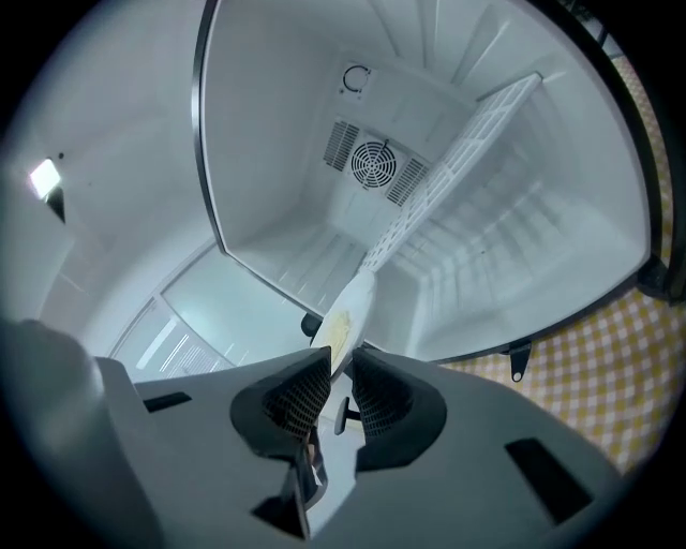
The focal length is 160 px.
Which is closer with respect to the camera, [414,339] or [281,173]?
[281,173]

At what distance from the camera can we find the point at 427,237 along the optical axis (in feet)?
1.019

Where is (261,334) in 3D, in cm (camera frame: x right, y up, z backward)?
(-68.2, -52.4, -121.0)

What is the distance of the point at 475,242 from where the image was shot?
263mm

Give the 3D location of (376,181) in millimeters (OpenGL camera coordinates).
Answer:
(62, 164, -272)

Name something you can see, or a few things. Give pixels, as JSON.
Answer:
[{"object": "plate", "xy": [346, 310]}, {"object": "white wire shelf", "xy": [449, 172]}]

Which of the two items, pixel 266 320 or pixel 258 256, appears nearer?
pixel 258 256

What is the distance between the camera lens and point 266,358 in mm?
1122

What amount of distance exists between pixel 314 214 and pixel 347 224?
87mm

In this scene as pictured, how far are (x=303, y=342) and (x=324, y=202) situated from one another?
1248 mm

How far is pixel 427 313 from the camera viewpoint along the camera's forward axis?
12.21 inches

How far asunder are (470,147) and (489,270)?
20.7cm

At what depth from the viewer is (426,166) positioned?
8.91 inches

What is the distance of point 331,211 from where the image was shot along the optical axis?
1.192 feet

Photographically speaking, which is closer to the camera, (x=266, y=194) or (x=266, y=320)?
(x=266, y=194)

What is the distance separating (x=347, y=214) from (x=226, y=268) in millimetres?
1565

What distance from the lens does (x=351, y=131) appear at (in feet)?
0.754

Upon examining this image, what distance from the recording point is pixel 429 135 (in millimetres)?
189
